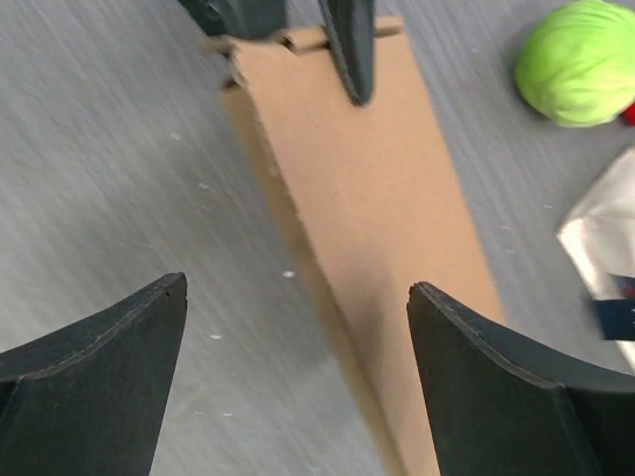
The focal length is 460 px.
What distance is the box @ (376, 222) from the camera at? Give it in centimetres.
16.7 centimetres.
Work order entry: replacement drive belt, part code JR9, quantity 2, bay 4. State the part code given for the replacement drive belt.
JR9
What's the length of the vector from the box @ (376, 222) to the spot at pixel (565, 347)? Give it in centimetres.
34.0 centimetres.
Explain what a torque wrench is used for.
A torque wrench is used to tighten a bolt or nut to a specific torque.
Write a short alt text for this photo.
A wrist-camera view of a long brown cardboard box on a grey surface, with dark gripper fingers in the foreground and a green round object nearby.
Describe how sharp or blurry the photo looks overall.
The photo is rather soft and slightly blurry throughout.
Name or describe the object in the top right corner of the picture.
A bright green, roundish object
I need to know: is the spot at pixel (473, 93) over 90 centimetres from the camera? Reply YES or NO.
NO.
